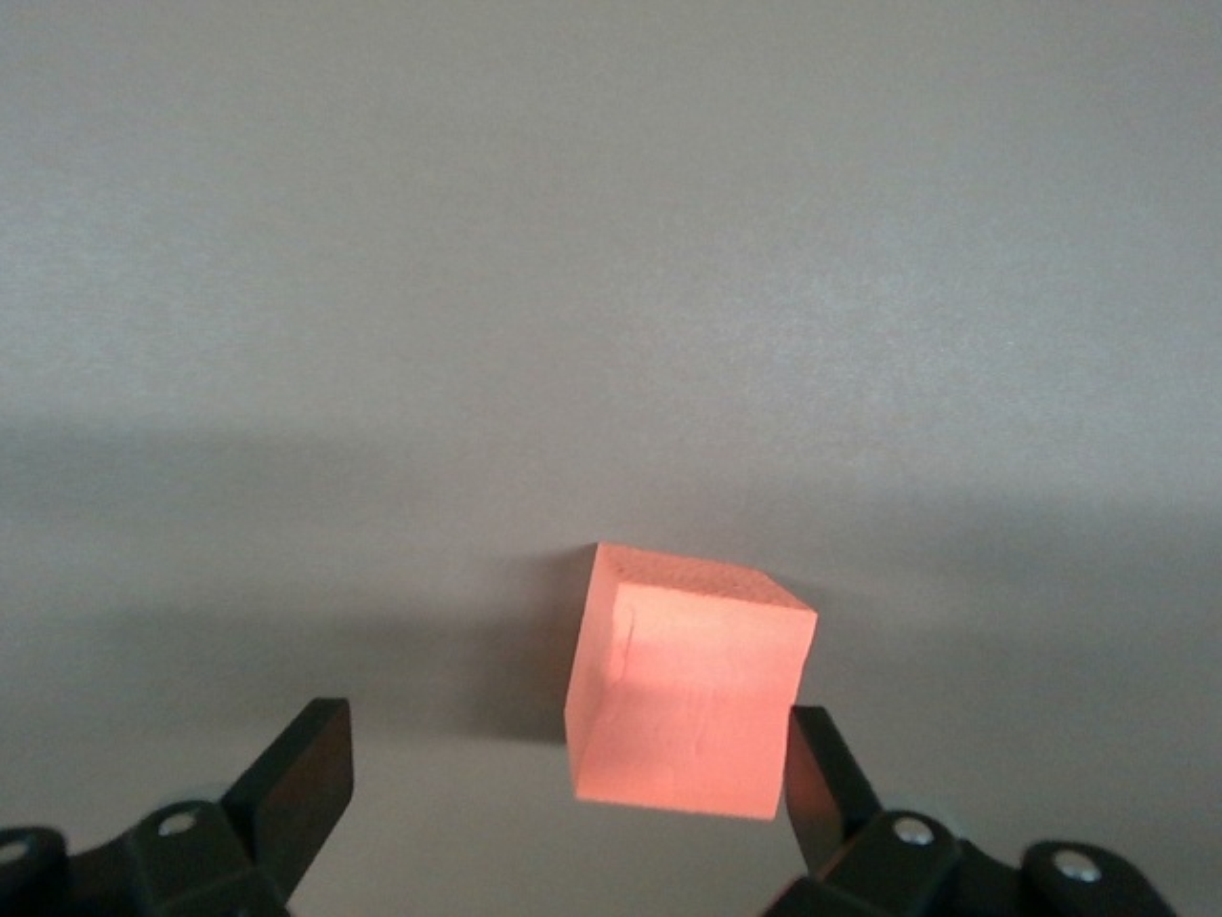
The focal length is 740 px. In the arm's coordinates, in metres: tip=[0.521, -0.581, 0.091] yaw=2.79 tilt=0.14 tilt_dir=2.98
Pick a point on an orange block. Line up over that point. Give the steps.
Orange block: pixel (694, 648)
Going straight down, the gripper lands at: (551, 630)
Offset right in the image ≈ 0.036 m
Offset up in the image ≈ 0.010 m (measured parallel to the ground, though from here the point appears below the landing spot)
Image right, in the arm's axes = (cos(yaw), sin(yaw)) = (cos(2.79), sin(2.79)) = (-0.939, 0.344)
Image up, in the arm's axes = (-sin(yaw), cos(yaw)) = (-0.344, -0.939)
Move = offset right × image right + offset up × image up = 0.036 × (-0.939, 0.344) + 0.010 × (-0.344, -0.939) = (-0.037, 0.003) m
Goal = tip + move = (0.521, -0.581) + (-0.037, 0.003) = (0.484, -0.578) m
Distance to move = √((-0.037)² + 0.003²) = 0.037 m
Lined up before the move (within 0.02 m)? 0.037 ≥ 0.02, so no
